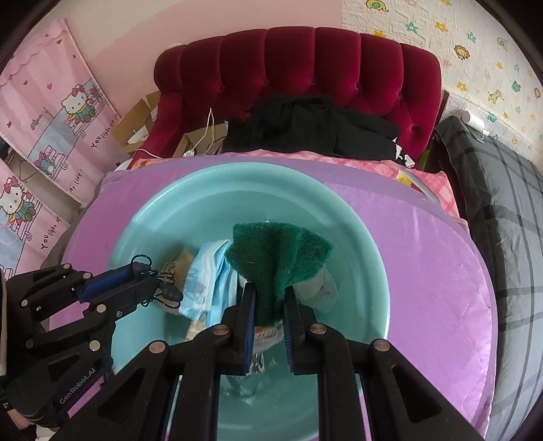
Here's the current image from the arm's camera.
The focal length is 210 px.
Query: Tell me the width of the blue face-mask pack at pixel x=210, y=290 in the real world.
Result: 0.050 metres
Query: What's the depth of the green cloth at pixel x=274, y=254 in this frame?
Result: 0.109 metres
